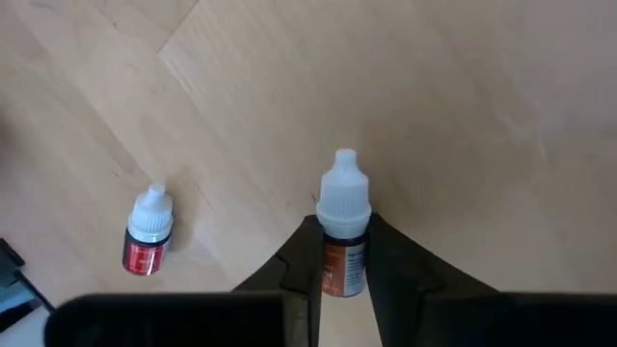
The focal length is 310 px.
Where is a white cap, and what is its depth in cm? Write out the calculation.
Pixel: (343, 206)
Endpoints: (343, 149), (343, 238)
Size in the image = 238 − 149 = 89 px
Real size ≈ 2.7 cm
Distance = focal length × real size / size in the image = 310 × 2.7 / 89 = 9.4 cm
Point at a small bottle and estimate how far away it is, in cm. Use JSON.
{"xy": [150, 220], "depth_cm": 12.9}
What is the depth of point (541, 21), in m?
0.066
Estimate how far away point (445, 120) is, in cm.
8.1
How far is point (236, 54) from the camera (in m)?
0.094
